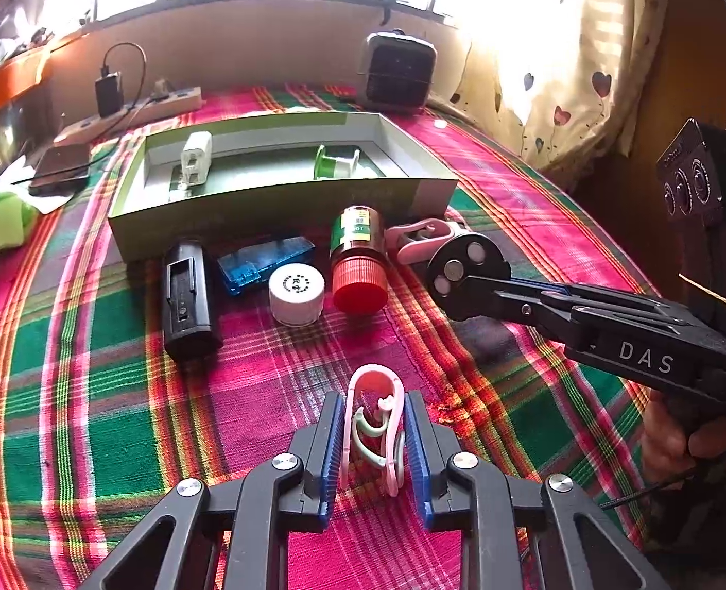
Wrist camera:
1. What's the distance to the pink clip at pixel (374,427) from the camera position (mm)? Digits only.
119
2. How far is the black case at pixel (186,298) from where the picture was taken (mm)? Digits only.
130
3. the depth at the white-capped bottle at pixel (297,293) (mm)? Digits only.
146
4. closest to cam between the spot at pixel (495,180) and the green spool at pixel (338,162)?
green spool at pixel (338,162)
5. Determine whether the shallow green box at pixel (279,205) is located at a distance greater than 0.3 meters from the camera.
Nope.
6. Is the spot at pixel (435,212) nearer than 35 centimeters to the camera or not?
Yep.
